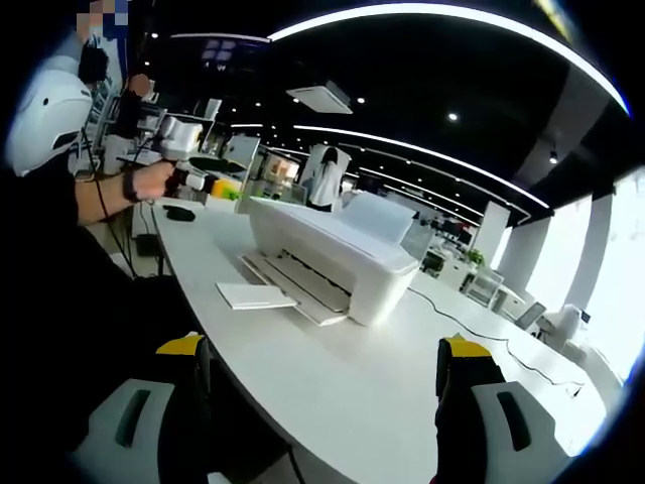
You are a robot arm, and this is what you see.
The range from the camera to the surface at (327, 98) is 286.9 cm.
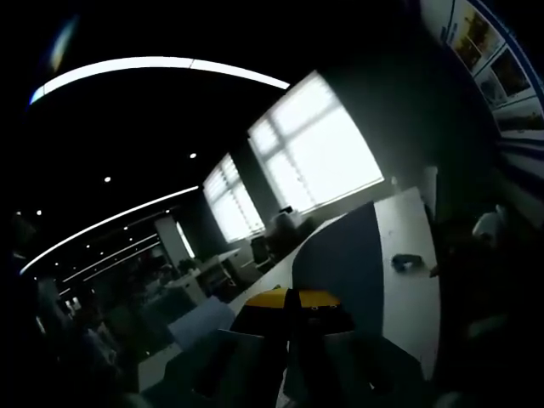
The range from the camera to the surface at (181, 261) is 344.8 cm.
